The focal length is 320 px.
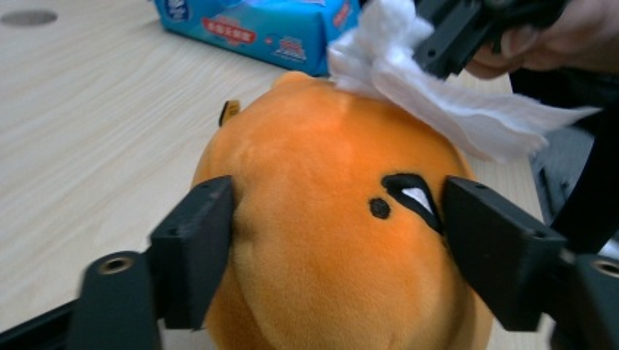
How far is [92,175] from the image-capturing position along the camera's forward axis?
0.652 feet

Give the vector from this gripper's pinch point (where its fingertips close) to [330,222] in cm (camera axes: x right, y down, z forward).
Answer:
(-0.4, 0.4, -3.4)

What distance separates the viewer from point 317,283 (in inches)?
2.88

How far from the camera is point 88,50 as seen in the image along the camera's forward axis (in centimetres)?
30.5

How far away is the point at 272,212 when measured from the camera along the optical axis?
3.24 inches

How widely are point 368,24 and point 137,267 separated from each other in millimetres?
103

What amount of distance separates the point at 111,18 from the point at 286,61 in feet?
0.723

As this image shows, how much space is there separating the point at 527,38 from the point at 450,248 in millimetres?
116

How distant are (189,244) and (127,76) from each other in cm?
27.8

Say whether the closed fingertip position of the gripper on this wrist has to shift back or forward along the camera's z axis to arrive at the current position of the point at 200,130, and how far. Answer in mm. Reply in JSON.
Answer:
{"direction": "forward", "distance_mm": 129}

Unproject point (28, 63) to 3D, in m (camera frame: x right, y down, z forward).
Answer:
(-0.247, -0.099, 0.277)

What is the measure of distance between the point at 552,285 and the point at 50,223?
0.220m

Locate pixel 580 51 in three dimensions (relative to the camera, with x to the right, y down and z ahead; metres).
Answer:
(0.164, -0.075, 0.190)

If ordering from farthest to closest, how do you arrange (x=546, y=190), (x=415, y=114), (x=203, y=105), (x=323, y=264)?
(x=546, y=190) > (x=203, y=105) > (x=415, y=114) > (x=323, y=264)

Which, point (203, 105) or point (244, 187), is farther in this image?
point (203, 105)

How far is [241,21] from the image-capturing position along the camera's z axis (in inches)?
12.01

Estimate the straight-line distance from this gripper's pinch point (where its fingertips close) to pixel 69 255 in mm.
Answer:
145

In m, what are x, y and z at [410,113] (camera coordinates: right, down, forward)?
(0.032, -0.020, 0.099)

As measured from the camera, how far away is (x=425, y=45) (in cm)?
11.4

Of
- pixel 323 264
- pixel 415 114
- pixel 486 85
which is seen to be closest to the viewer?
pixel 323 264

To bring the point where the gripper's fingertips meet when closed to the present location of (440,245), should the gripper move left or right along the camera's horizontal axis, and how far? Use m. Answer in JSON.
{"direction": "right", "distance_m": 0.026}

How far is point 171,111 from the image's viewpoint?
25.4 cm

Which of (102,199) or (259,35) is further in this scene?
(259,35)

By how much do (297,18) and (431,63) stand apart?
0.208 meters

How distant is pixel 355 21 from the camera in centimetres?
35.4

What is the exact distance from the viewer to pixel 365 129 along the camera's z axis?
0.096 metres
